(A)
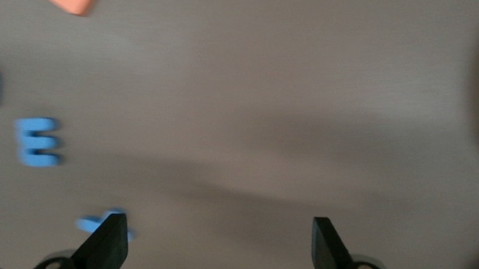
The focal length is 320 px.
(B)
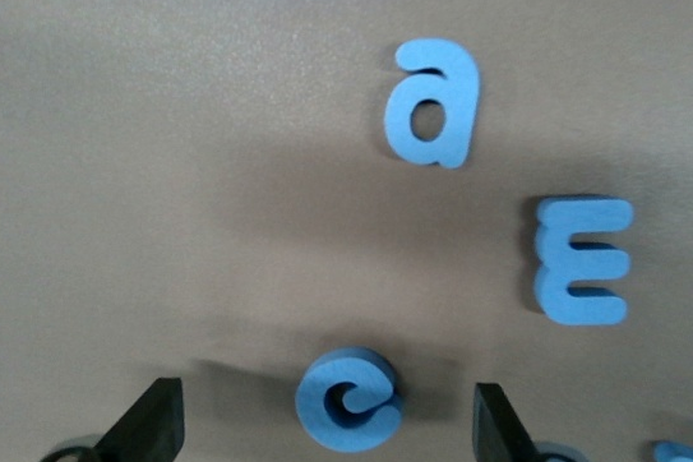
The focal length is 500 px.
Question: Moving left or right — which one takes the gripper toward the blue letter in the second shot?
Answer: right

